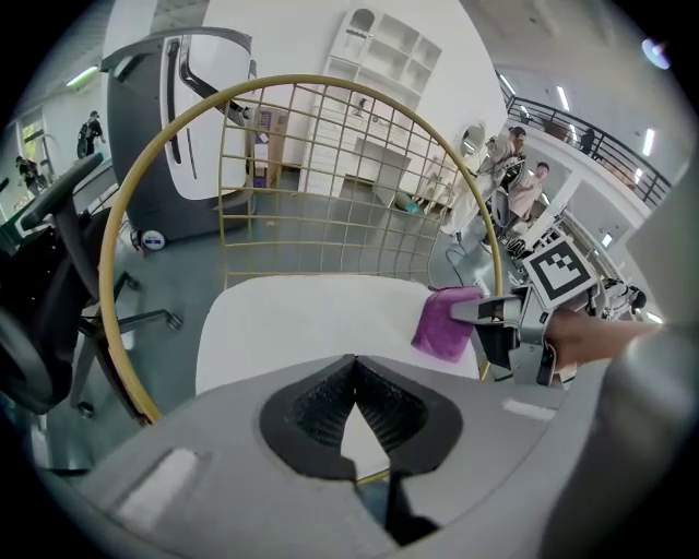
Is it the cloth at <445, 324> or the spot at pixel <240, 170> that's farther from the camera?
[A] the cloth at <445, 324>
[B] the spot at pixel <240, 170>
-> [B] the spot at pixel <240, 170>
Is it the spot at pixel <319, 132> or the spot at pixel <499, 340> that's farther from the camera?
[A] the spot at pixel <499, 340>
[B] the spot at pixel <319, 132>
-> [B] the spot at pixel <319, 132>
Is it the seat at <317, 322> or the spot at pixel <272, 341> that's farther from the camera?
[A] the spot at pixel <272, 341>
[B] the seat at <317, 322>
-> [B] the seat at <317, 322>
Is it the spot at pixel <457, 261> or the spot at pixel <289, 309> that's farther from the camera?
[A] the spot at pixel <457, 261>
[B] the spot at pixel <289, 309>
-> [A] the spot at pixel <457, 261>
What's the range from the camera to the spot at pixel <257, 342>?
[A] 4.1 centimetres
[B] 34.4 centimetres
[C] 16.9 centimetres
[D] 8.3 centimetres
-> [C] 16.9 centimetres
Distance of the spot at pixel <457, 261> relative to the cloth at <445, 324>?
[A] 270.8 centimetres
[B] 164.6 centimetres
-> [B] 164.6 centimetres
